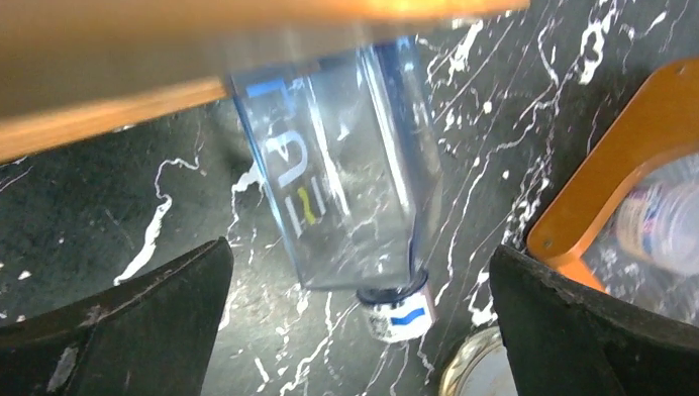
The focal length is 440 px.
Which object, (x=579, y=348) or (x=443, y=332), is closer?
(x=579, y=348)

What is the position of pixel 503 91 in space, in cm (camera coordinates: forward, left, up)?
(28.8, -10.3, 7.1)

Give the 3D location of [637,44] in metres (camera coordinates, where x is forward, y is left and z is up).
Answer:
(0.323, -0.220, 0.117)

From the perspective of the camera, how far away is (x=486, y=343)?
0.971 ft

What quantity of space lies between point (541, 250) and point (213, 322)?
23.7 centimetres

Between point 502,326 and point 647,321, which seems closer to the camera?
point 647,321

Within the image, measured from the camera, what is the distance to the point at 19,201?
0.670 feet

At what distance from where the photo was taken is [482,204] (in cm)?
29.6

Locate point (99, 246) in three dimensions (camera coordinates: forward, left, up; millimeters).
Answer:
(219, 124, -24)

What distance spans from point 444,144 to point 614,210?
0.405ft

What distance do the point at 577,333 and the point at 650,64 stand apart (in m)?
0.335

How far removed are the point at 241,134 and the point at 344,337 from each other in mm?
140

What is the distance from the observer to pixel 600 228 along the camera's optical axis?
0.924 feet

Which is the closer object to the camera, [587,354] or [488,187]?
[587,354]

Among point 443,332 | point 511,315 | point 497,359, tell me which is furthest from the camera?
point 443,332

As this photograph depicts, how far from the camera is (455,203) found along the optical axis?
28.8cm

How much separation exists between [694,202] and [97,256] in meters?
0.343

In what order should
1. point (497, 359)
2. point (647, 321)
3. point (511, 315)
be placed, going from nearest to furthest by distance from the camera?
point (647, 321)
point (511, 315)
point (497, 359)

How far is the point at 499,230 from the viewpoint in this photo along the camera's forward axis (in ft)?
1.000

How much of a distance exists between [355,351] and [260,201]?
0.116 m

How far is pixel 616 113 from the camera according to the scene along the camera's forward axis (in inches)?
12.85

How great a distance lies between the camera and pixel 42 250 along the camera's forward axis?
0.211 m

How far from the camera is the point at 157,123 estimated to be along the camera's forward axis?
21.9 centimetres
